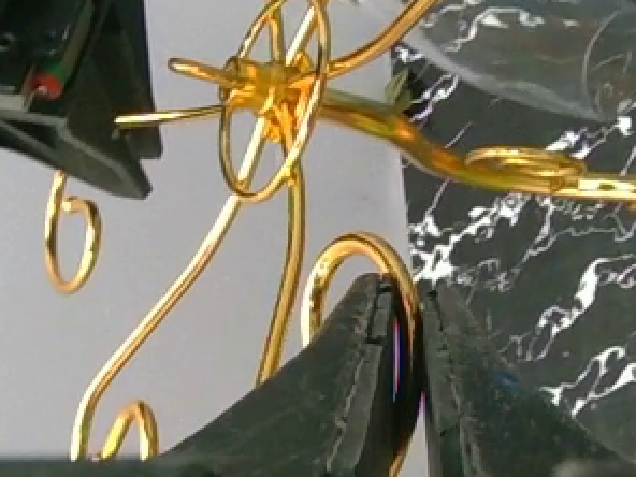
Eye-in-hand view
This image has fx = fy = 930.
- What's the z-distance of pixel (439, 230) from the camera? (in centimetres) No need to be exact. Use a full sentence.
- Measured from the camera, pixel (439, 230) is 71 cm away.
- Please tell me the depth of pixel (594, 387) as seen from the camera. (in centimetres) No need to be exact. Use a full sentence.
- The camera sees pixel (594, 387) at a depth of 55 cm.
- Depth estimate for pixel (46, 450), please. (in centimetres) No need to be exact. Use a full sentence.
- Along the camera's viewing axis, pixel (46, 450) is 56 cm out.
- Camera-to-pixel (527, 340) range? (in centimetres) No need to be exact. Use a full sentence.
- The z-distance from the camera to pixel (527, 340) is 61 cm.
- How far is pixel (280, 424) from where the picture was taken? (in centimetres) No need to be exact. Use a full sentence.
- The distance between the camera and pixel (280, 424) comes out to 9 cm.
